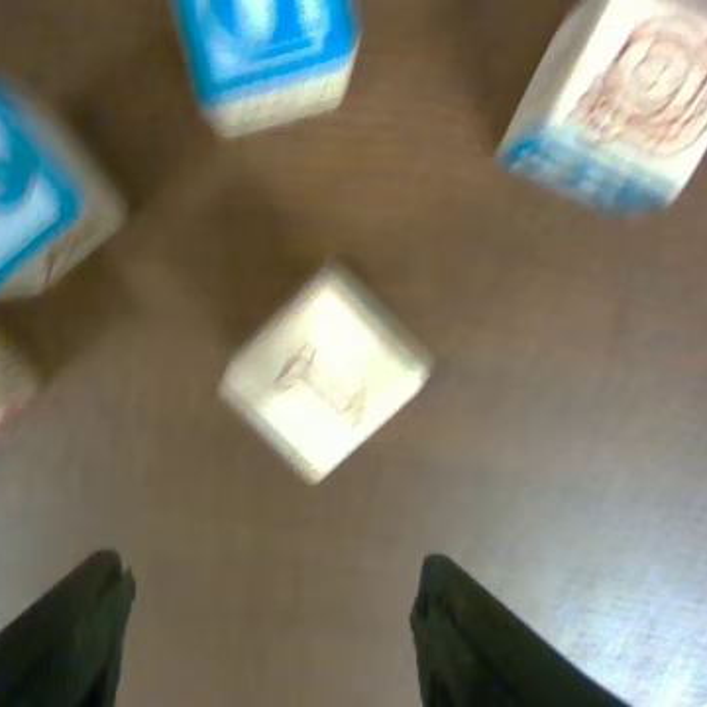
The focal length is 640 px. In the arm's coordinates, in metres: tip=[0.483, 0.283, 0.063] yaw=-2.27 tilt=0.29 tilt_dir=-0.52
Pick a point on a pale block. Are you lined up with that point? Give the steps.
Pale block: at (325, 370)
Spot straight below the gripper: (283, 449)
Offset right in the picture ≈ 0.009 m
Offset up in the picture ≈ 0.026 m
Picture right, in the arm's axes = (cos(yaw), sin(yaw)) = (cos(-2.27), sin(-2.27)) = (-0.644, -0.765)
Picture up, in the arm's axes = (-sin(yaw), cos(yaw)) = (0.765, -0.644)
Move = offset right * picture right + offset up * picture up = 0.009 * (-0.644, -0.765) + 0.026 * (0.765, -0.644) = (0.014, -0.024) m
Goal = tip + move = (0.483, 0.283) + (0.014, -0.024) = (0.497, 0.259) m
Distance to move = sqrt(0.014^2 + (-0.024)^2) = 0.028 m
Lined up (within 0.02 m)? 0.028 >= 0.02, so no
